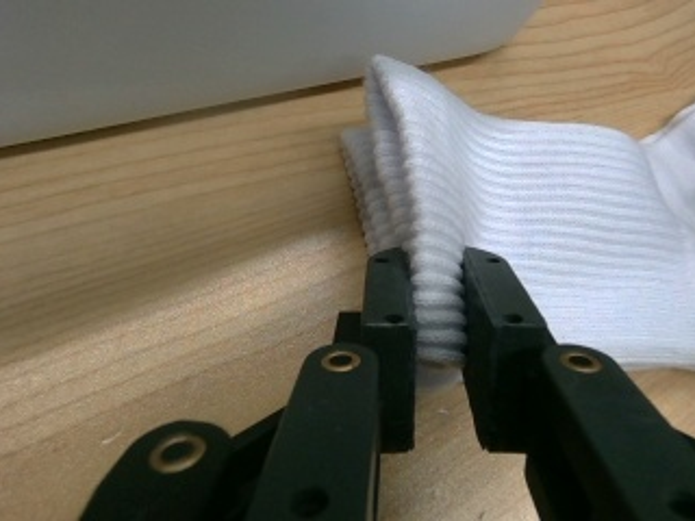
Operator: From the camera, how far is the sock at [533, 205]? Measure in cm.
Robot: 18.0
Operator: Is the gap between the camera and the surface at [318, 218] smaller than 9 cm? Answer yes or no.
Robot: No.
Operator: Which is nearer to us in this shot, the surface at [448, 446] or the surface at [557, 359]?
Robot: surface at [557, 359]
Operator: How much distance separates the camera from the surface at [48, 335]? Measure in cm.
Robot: 14.7
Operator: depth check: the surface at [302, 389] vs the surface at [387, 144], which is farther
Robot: surface at [387, 144]
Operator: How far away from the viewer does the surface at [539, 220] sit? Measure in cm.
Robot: 17.9
